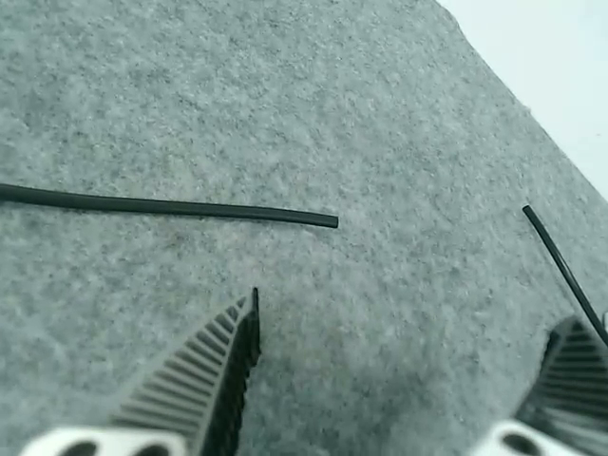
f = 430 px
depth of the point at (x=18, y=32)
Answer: 16.2 cm
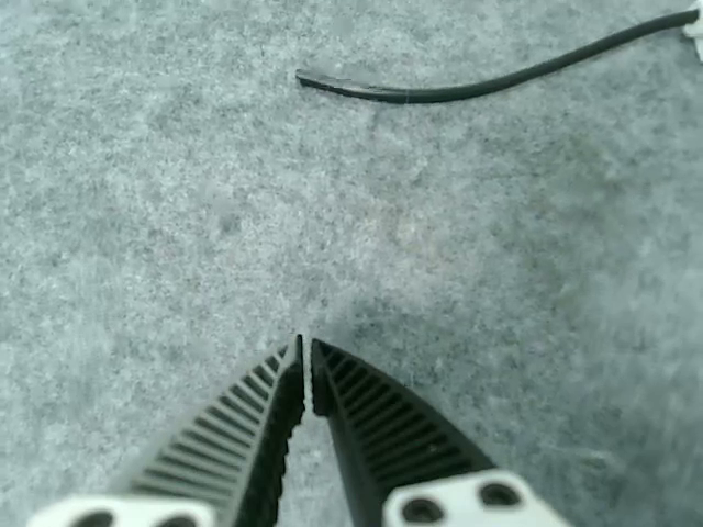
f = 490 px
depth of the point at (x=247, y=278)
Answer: 15.5 cm
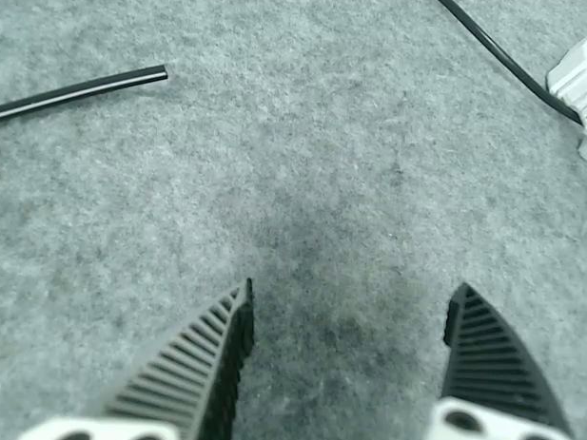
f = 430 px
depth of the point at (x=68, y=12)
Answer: 16.6 cm
